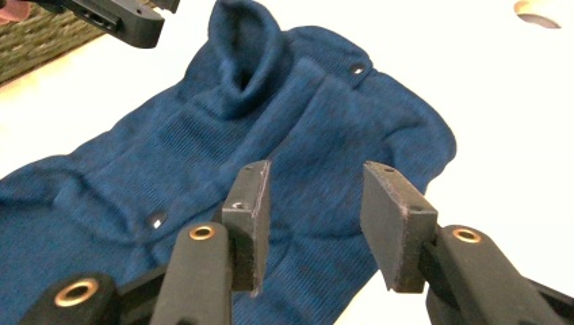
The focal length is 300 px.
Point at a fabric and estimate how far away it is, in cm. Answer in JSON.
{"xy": [202, 136], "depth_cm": 21.1}
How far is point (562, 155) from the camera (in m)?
0.187
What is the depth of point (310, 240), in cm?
17.0
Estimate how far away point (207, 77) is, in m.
0.234
